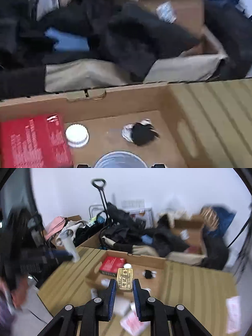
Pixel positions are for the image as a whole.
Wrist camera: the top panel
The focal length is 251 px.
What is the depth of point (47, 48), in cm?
58.1
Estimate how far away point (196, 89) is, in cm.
55.7
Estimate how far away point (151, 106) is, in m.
0.47
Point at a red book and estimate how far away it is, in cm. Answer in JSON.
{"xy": [33, 149], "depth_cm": 35.3}
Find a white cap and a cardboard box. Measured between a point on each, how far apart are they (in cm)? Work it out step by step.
White cap: at (77, 134), depth ≈ 40.3 cm
Cardboard box: at (177, 129), depth ≈ 43.5 cm
Gap across the image ≈ 17.1 cm
Depth gap = 43.5 - 40.3 = 3.2 cm
Distance = √(gap across the image² + depth gap²) = √(17.1² + 3.2²) = 17.4 cm
